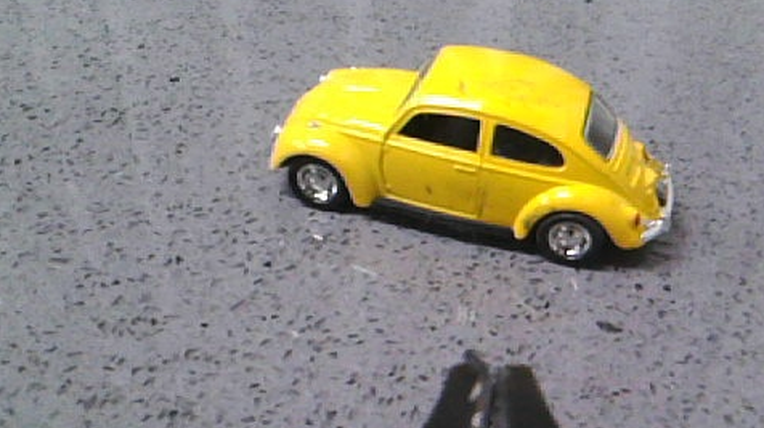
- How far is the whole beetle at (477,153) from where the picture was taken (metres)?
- roughly 0.199 metres
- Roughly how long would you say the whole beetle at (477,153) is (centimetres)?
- roughly 10.7 centimetres
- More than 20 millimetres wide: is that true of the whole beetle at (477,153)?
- yep
